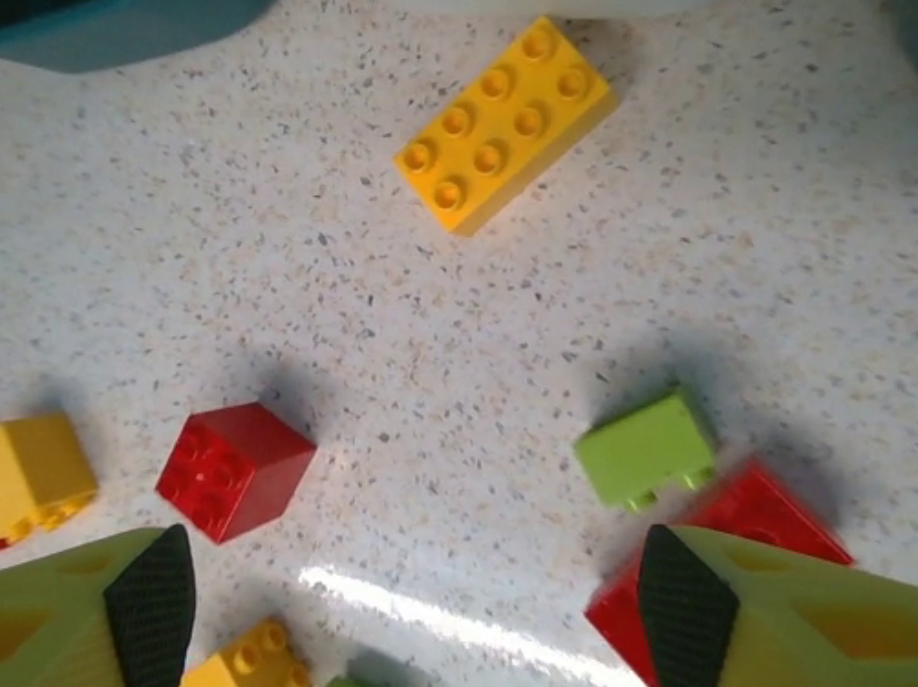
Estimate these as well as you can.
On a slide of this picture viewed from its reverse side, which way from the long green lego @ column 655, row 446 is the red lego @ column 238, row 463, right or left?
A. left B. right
B
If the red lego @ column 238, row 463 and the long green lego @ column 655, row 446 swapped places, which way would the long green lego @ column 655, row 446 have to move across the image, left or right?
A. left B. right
A
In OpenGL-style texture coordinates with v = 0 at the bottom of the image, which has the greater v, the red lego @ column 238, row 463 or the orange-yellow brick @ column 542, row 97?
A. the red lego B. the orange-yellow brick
B
